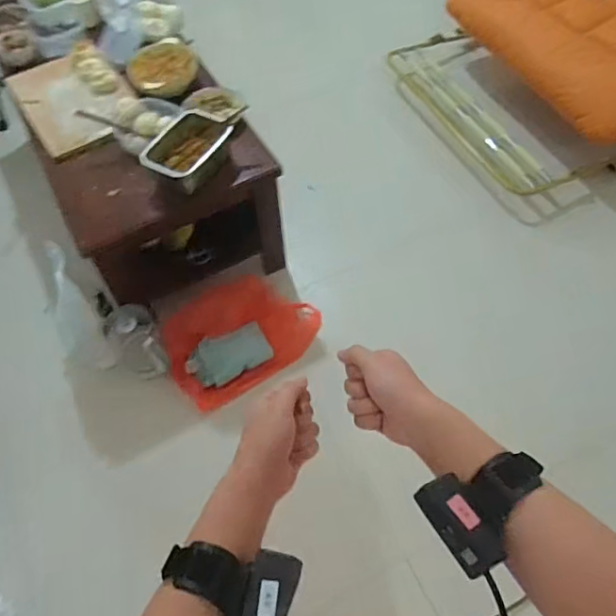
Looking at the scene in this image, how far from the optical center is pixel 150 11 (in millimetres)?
1639

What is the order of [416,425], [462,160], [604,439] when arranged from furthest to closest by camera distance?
[462,160] > [604,439] > [416,425]

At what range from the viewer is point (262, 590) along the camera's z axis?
40.9cm

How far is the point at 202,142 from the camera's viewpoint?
1.413 m

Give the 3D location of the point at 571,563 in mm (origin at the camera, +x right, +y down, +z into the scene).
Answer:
(182, 176, 392)

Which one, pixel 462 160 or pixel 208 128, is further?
pixel 462 160

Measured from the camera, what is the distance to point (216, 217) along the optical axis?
151.7 centimetres

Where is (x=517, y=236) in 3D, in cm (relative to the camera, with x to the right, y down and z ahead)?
(68.7, -23.3, 186.2)

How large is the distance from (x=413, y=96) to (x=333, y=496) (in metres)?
1.407

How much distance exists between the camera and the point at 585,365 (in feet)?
5.864

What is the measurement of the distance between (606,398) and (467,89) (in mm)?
1153

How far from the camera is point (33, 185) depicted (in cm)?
175.5

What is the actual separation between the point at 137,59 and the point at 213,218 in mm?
476

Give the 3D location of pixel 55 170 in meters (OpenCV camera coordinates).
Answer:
(-0.637, -0.345, 1.430)

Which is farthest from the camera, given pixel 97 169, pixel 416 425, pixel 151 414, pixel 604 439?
pixel 604 439

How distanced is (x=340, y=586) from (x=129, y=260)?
0.939 m

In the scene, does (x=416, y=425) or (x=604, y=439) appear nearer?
(x=416, y=425)

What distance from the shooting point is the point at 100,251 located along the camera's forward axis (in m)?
1.413

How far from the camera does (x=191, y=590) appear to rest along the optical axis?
41.1cm

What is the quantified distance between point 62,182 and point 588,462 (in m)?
1.720

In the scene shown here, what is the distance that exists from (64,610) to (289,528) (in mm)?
530

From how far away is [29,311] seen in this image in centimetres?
169.7

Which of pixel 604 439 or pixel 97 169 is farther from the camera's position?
pixel 604 439
